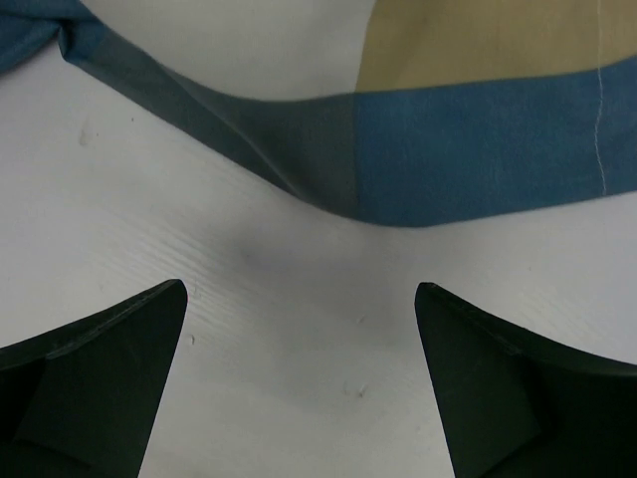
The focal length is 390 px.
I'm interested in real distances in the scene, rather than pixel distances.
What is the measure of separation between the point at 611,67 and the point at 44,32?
10.21 inches

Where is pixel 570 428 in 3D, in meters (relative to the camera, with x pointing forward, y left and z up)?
(0.060, -0.040, -0.029)

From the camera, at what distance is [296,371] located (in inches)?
8.11

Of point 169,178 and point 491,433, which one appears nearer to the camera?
point 491,433

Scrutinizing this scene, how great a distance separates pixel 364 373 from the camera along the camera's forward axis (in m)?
0.206

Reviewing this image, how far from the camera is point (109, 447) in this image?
96mm

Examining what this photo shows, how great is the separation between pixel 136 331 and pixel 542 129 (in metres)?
0.198

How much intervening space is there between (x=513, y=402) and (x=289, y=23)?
6.84 inches

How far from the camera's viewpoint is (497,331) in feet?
0.306

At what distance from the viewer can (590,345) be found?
215mm

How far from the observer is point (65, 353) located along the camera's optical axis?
7.9 centimetres

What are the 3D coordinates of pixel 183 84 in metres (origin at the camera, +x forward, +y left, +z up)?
(0.177, 0.060, 0.074)

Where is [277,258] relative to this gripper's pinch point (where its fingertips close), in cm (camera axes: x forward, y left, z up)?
(4.7, 1.3, 1.0)

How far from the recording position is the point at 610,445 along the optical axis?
0.056 meters

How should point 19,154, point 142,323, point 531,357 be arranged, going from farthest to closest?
point 19,154, point 142,323, point 531,357

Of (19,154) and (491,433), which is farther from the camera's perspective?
(19,154)

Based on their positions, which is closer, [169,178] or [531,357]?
[531,357]

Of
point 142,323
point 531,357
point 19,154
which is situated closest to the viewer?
point 531,357

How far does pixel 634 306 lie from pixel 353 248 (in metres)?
0.162

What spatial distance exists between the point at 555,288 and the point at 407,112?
124mm

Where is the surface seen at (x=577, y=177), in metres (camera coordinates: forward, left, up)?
(0.196, -0.134, 0.034)

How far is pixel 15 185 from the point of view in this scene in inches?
7.21

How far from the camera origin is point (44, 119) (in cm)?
17.8

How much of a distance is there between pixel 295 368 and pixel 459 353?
11.8 cm

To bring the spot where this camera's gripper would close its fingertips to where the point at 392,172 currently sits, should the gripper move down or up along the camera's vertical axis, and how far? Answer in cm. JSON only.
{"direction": "up", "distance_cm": 5.2}

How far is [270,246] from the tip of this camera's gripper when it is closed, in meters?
0.051

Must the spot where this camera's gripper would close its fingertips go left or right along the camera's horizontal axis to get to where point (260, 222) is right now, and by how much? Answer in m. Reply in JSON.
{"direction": "left", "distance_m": 0.021}
